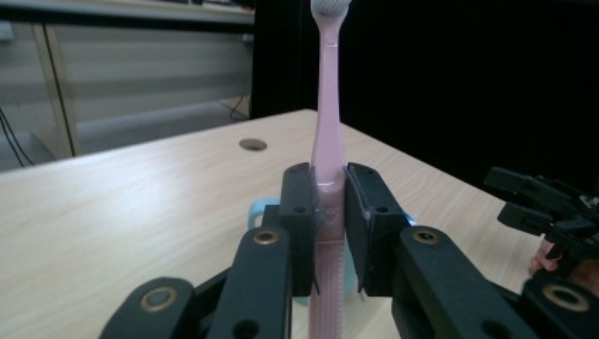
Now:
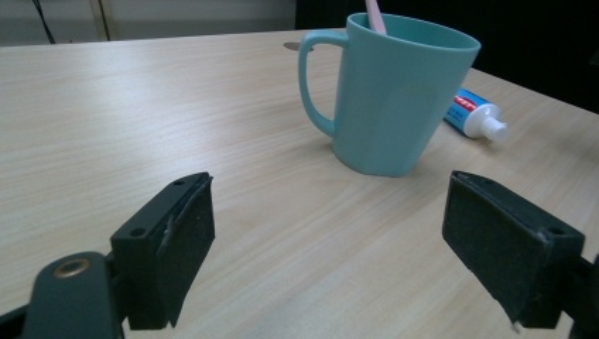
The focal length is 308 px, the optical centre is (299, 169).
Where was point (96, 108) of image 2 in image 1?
[65, 256]
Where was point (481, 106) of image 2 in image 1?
hidden
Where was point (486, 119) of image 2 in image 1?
hidden
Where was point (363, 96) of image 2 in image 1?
hidden
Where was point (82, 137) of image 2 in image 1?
[53, 299]
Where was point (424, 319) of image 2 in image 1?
out of view
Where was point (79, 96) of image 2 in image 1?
[47, 242]
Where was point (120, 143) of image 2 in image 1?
[90, 301]
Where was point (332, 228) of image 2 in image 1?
out of view
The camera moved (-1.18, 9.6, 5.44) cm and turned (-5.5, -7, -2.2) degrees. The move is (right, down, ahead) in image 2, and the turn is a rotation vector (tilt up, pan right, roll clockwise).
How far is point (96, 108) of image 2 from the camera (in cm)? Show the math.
Match in image 1: (65, 256)
Lens distortion: small
Corrected for the turn = (65, 256) rotated by (5.5, 7, 2.2) degrees = (121, 212)
Disparity in y = 212 - 108 = 104 px
Pixels from centre = 212 - 169 = 43 px
Depth = (focal length · move down - pixels from centre · move ahead) / disparity = (308 · 9.6 - 43 · 5.44) / 104 = (2956.8 - 233.92) / 104 = 2722.88 / 104 = 26.2 cm
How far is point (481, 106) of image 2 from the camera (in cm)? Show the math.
Match in image 1: hidden, so can't triangulate
Depth ≈ 29.3 cm
